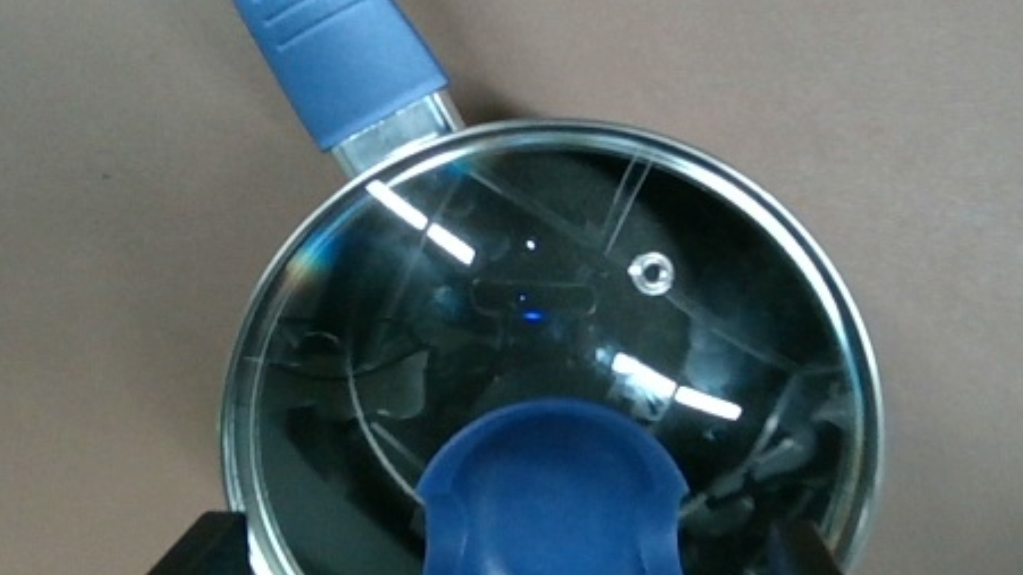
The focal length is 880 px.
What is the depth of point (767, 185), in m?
0.303
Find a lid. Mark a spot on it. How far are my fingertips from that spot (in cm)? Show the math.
Where the fingertips would meet: at (511, 570), depth ≈ 16.4 cm
Lid: at (521, 262), depth ≈ 22.3 cm
Forward = object depth - fingertip depth = 22.3 - 16.4 = 5.9 cm
Right of the fingertips ≈ -0.1 cm
Down from the fingertips ≈ -5.6 cm
Straight-line distance = sqrt(forward^2 + right^2 + down^2) = sqrt(5.9^2 + (-0.1)^2 + (-5.6)^2) = 8.1 cm
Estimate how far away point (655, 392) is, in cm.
22.6
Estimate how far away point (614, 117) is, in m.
0.298
